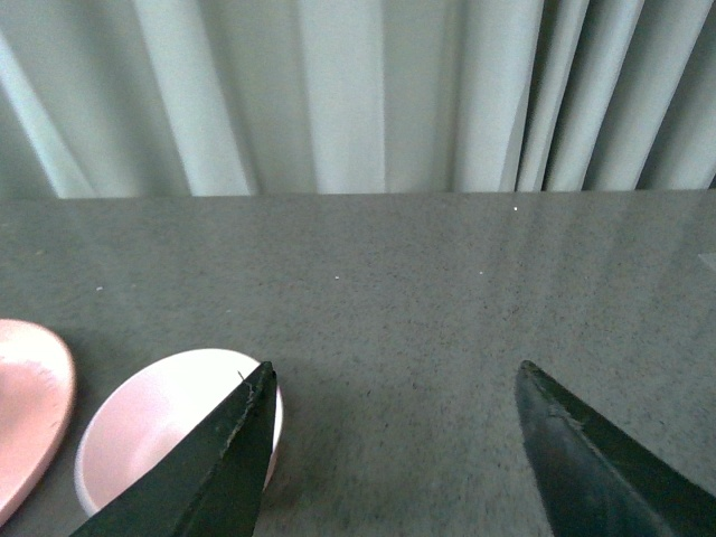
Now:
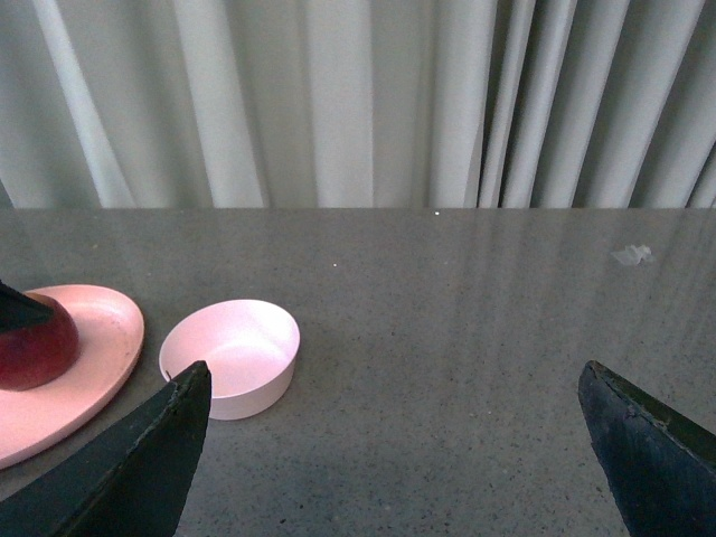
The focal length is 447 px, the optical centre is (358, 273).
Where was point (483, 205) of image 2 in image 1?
[524, 188]
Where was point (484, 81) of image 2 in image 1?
[536, 25]
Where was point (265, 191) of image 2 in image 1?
[252, 176]
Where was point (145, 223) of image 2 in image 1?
[106, 218]
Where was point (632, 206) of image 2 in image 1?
[713, 186]
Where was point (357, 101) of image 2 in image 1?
[364, 57]
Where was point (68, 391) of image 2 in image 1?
out of view
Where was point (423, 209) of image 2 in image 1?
[448, 195]
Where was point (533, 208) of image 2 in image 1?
[587, 191]
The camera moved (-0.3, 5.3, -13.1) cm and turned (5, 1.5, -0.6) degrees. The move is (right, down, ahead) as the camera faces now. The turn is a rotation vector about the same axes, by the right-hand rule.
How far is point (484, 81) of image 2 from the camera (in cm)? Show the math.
In image 1: (536, 25)
Lens distortion: small
Corrected for the turn = (536, 25) rotated by (-5, -1.5, 0.6) degrees = (518, 78)
Disparity in x = 518 − 484 = 34 px
Pixels from centre = 518 − 358 = 160 px
Depth = (focal length × move right − pixels from centre × move ahead) ÷ disparity = (447 × (-0.3) − 160 × (-13.1)) ÷ 34 = (-134.1 − (-2096)) ÷ 34 = 1961.9 ÷ 34 = 57.7 cm
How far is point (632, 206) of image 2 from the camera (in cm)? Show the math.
In image 1: (713, 186)
Lens distortion: small
Corrected for the turn = (713, 186) rotated by (-5, -1.5, 0.6) degrees = (691, 231)
Disparity in x = 691 − 632 = 59 px
Pixels from centre = 691 − 358 = 333 px
Depth = (focal length × move right − pixels from centre × move ahead) ÷ disparity = (447 × (-0.3) − 333 × (-13.1)) ÷ 59 = (-134.1 − (-4362.3)) ÷ 59 = 4228.2 ÷ 59 = 71.7 cm
